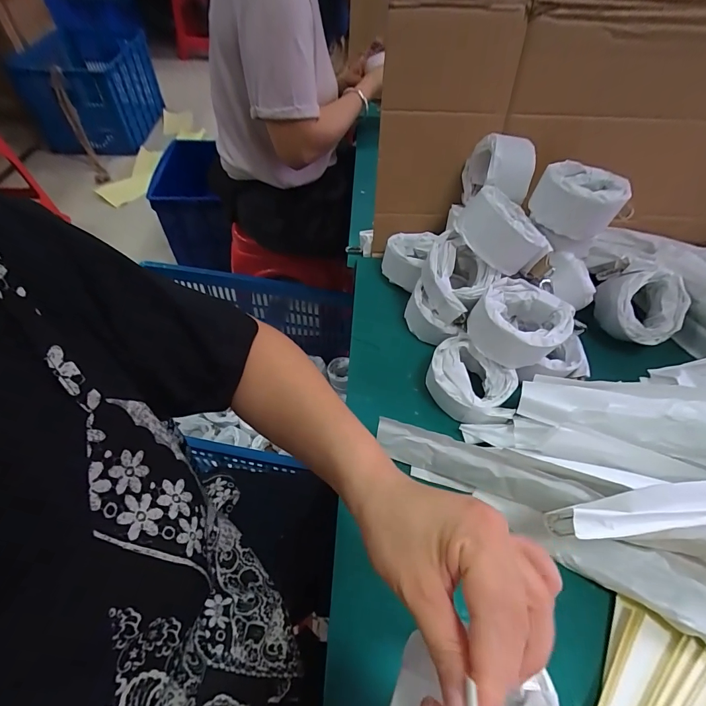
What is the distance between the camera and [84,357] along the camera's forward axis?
0.19m

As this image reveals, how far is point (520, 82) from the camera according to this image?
1.530 ft

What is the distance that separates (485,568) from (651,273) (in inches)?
19.17

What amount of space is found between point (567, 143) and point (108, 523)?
0.69 meters

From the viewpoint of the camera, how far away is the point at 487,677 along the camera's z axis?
0.518ft

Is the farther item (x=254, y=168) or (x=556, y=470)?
(x=254, y=168)

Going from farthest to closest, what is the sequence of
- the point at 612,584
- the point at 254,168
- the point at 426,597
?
the point at 254,168 → the point at 612,584 → the point at 426,597

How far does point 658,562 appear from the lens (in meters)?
0.34

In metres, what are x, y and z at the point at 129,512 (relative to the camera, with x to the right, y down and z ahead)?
(-0.126, 0.090, 0.217)

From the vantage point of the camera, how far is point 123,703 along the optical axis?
19.4cm

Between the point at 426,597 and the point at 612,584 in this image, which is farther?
the point at 612,584

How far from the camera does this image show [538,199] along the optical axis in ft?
1.51

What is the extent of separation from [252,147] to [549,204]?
2.224 ft

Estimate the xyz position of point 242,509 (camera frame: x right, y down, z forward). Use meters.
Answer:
(-0.154, 0.219, 0.540)

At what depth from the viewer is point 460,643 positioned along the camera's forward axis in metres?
0.17

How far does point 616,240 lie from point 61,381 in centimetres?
69.6

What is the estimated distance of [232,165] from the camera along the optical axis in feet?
2.95

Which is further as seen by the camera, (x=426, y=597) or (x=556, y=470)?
(x=556, y=470)

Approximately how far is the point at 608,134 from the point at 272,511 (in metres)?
0.71

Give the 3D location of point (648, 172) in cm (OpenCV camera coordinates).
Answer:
(46.2, -28.2, 60.4)

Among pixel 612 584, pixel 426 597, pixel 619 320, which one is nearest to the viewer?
pixel 426 597

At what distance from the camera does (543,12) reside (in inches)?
16.74

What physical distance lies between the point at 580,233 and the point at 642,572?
36.7cm
